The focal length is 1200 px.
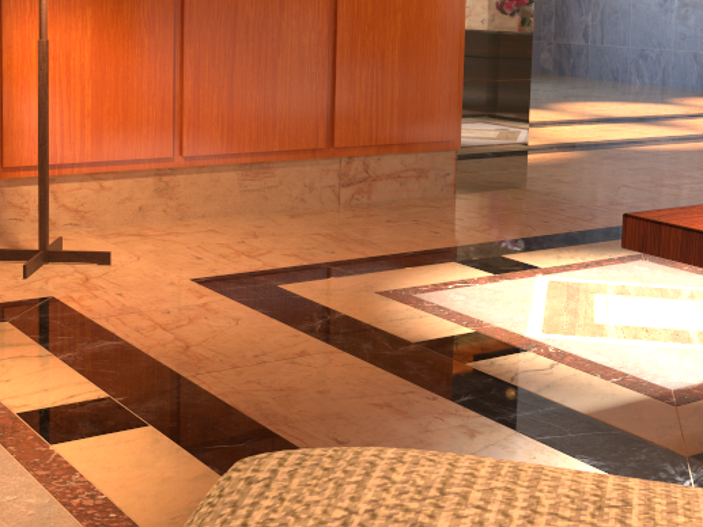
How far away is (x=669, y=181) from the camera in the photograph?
22.8 ft

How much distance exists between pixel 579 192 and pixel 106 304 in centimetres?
326

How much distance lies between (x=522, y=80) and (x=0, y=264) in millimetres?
3082

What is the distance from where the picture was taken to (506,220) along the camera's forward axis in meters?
5.60

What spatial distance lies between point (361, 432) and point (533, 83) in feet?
39.7

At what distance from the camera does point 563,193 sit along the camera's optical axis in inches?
252

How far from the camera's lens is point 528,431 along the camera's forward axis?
2.94 meters

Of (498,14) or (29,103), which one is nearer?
(29,103)

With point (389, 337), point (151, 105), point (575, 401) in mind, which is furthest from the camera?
point (151, 105)

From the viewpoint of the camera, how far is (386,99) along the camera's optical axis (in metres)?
5.88

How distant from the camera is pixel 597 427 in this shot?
298 cm

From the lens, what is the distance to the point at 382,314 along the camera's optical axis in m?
3.94

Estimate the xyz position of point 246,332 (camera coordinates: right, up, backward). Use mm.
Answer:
(-317, -205, -3706)

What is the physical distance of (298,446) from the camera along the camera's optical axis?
111 inches

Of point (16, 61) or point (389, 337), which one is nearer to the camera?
point (389, 337)

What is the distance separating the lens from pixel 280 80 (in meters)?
5.52

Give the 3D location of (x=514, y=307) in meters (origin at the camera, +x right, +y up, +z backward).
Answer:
(0.55, -0.15, -4.06)

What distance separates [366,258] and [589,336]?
1225 millimetres

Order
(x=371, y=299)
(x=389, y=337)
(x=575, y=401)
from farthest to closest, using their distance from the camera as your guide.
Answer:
(x=371, y=299), (x=389, y=337), (x=575, y=401)

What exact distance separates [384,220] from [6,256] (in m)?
1.76

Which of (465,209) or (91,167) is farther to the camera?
(465,209)

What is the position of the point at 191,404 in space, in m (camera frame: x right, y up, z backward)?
(-0.40, -0.35, -3.07)

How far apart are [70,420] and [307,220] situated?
2.64 m
